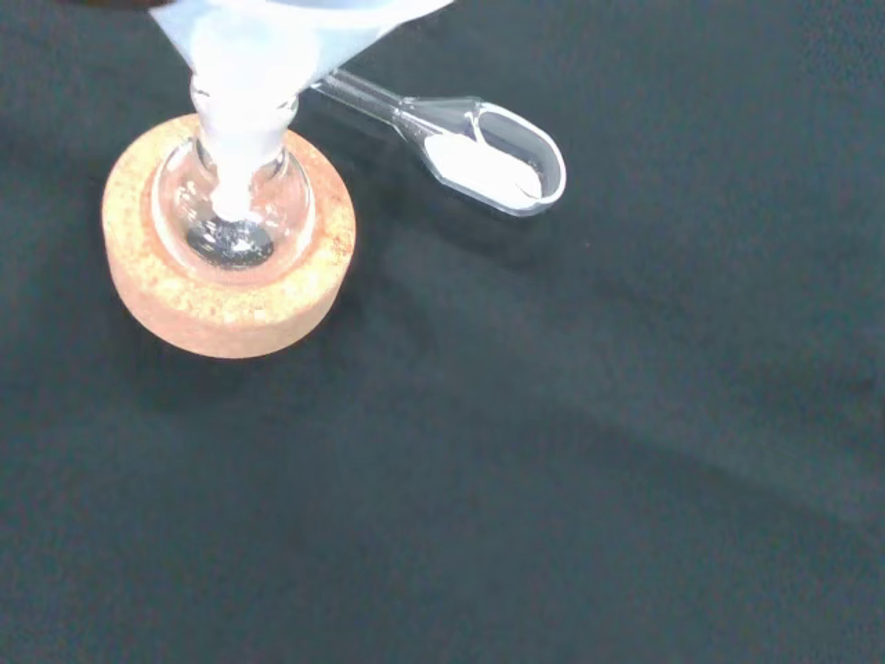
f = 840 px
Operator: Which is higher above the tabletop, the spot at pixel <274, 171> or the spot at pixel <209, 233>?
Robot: It's the spot at pixel <274, 171>.
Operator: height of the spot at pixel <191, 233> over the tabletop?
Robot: It's 0.034m up.
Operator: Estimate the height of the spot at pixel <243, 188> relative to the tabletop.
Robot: Its height is 0.058m.
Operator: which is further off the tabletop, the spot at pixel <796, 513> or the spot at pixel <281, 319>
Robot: It's the spot at pixel <281, 319>.
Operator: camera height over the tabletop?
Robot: The camera is at 0.274m.
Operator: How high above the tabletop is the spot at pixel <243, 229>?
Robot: It's 0.040m up.
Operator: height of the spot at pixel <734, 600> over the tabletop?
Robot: Its height is 0.000m.
